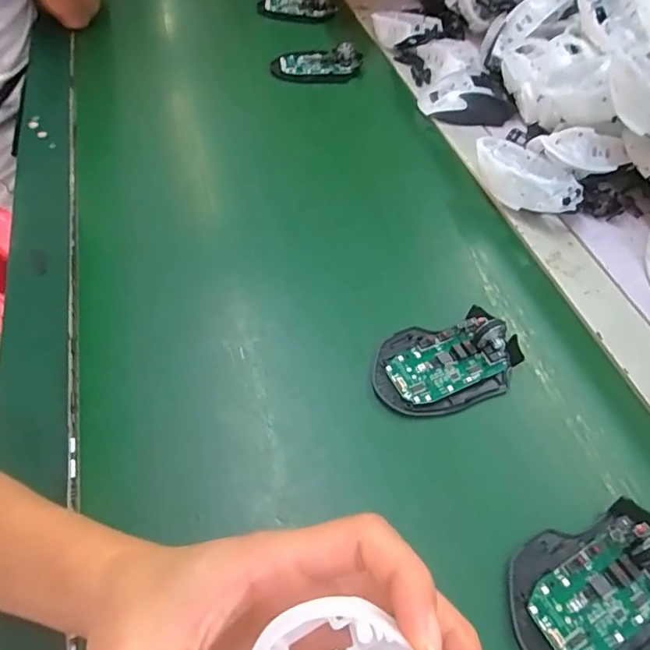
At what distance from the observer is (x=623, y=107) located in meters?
0.434

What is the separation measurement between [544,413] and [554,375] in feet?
0.124

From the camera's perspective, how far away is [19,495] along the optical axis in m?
0.249

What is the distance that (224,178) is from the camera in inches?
34.24

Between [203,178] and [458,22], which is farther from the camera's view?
[203,178]

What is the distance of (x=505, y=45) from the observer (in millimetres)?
599

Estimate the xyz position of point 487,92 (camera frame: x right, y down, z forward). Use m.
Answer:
(0.187, -0.268, 0.577)

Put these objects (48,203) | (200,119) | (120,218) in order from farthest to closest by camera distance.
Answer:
(120,218) → (200,119) → (48,203)

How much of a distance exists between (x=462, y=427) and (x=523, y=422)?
46 mm

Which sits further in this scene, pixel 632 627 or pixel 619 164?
pixel 619 164

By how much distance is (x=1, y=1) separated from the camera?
62.9 centimetres

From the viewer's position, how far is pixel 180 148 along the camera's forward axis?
857 millimetres

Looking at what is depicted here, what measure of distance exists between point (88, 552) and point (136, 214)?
80.8 cm

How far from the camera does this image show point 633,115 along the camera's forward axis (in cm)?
43.5

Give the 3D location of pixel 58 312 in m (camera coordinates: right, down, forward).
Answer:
(-0.212, -0.010, 0.399)

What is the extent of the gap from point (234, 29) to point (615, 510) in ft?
2.709

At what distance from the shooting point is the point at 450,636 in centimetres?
17.8

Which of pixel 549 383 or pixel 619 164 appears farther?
pixel 619 164

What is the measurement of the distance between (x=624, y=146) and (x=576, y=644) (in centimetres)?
43.1

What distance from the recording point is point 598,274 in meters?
0.444

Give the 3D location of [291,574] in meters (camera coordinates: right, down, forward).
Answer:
(-0.012, 0.087, 0.175)

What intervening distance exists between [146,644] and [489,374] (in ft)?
0.948

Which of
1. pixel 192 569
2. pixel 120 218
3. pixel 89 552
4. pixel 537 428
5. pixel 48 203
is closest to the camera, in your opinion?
pixel 192 569
